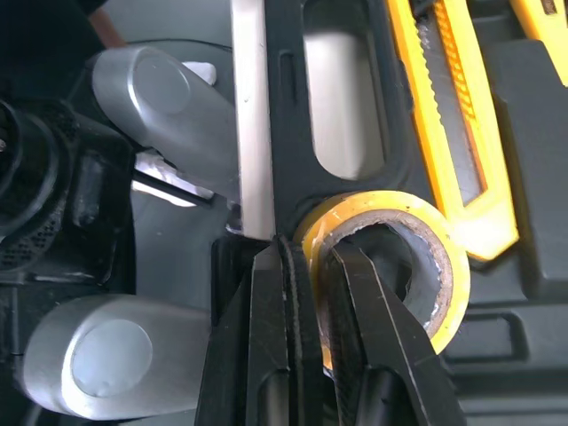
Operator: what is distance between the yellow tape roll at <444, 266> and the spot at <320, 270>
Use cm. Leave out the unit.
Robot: 3.3
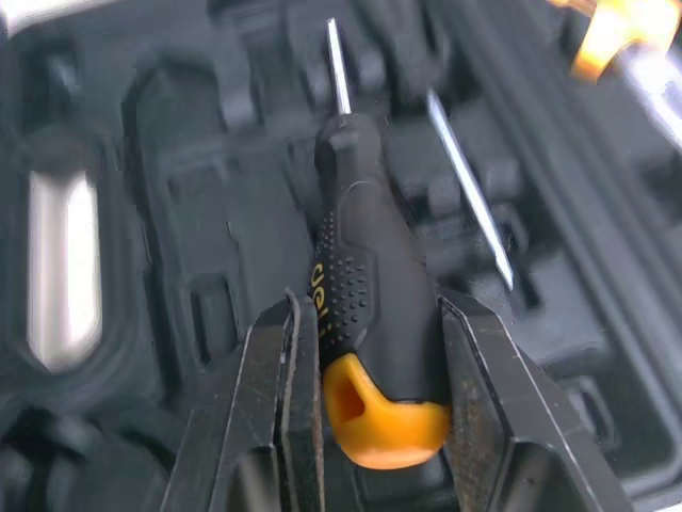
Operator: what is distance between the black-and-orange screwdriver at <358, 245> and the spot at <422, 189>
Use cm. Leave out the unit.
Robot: 6.1
